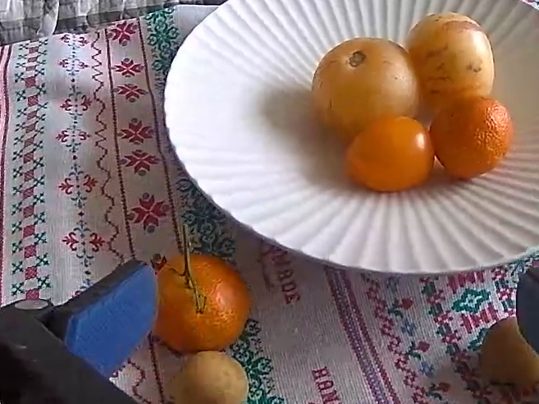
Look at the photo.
Say the depth of the smooth orange tomato at (x=389, y=156). Give it in centimeters. A rough figure will do.
26 cm

teleop here, will the smooth orange tomato at (x=389, y=156) fit between the pads at 2.3 cm open?
no

Estimate how far from the lens the white ribbed plate at (x=248, y=137) is. Give it in centimeters. A rough figure will do.
27 cm

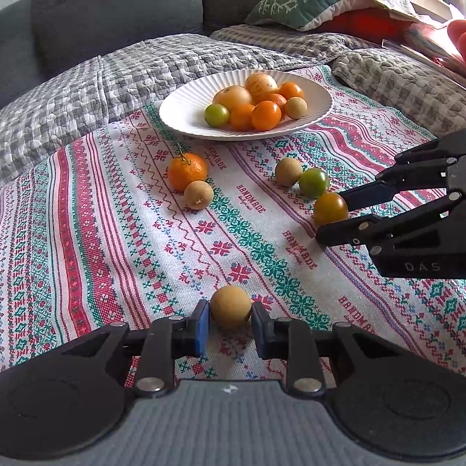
Say the depth of the small round tan fruit at (x=230, y=303). Give it in centimeters. A rough figure will do.
14 cm

teleop here, will the orange-yellow fruit at (x=186, y=169) fit between the pads at 2 cm open?
no

Estimate how far from the lens the orange-yellow fruit at (x=186, y=169) is. Give it in centimeters. A rough figure will do.
23 cm

